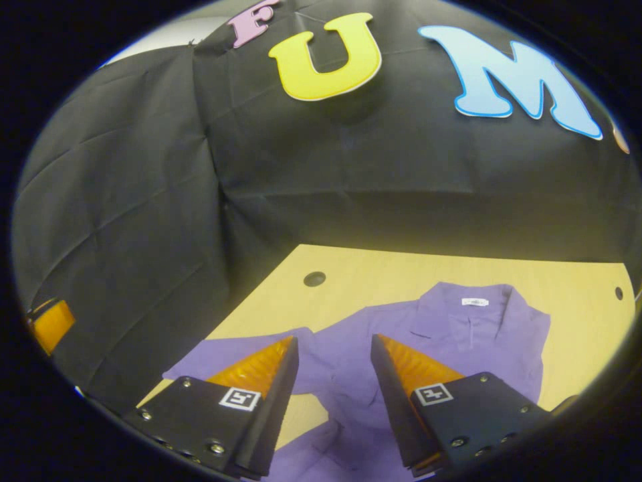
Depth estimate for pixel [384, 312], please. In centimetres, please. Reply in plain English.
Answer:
Approximately 37.1 cm.
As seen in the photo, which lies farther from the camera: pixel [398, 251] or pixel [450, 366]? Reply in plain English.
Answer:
That's pixel [398, 251].
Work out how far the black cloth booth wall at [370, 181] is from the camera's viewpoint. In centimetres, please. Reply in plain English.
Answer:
Depth: 46.6 cm.
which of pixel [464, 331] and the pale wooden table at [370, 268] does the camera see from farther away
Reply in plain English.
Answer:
It would be the pale wooden table at [370, 268].
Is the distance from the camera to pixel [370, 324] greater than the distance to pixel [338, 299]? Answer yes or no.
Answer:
no
